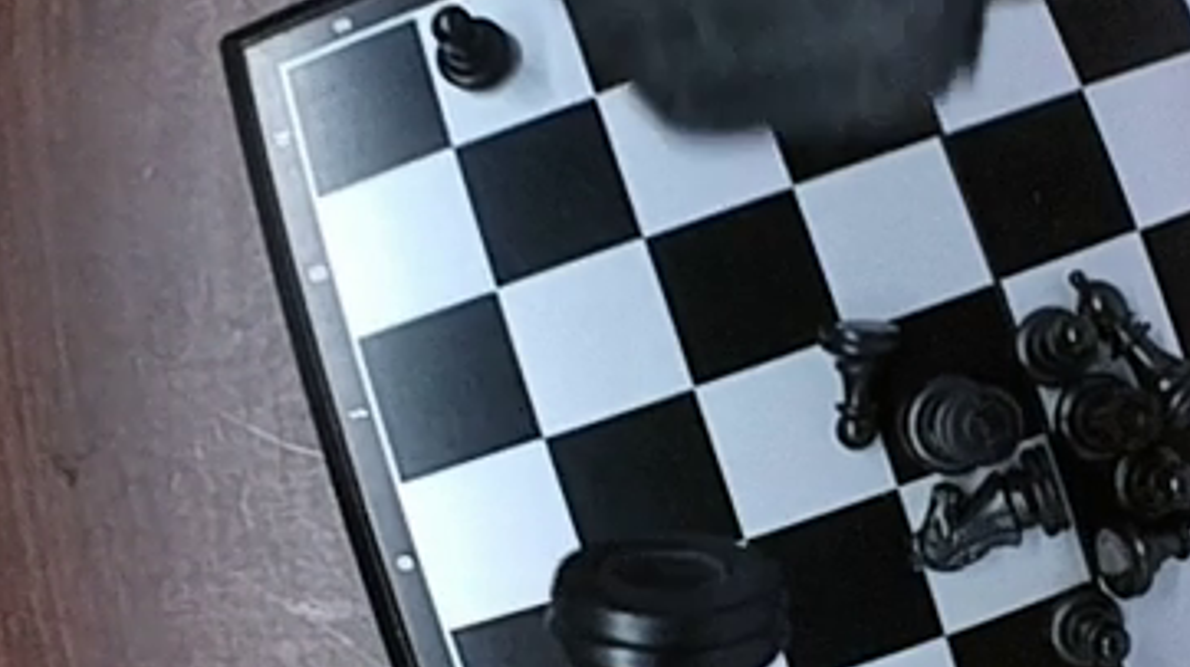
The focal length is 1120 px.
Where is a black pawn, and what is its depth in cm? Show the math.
Pixel: (961, 418)
Edge pixels: (964, 379), (964, 471)
Apparent span = 471 - 379 = 92 px
Real span ≈ 1.8 cm
Distance = focal length × real span / apparent span = 1120 × 1.8 / 92 = 21.9 cm
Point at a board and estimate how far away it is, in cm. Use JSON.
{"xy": [557, 300], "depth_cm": 22.4}
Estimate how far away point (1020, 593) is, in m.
0.207
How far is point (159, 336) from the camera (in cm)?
24.9
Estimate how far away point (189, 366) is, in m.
0.248
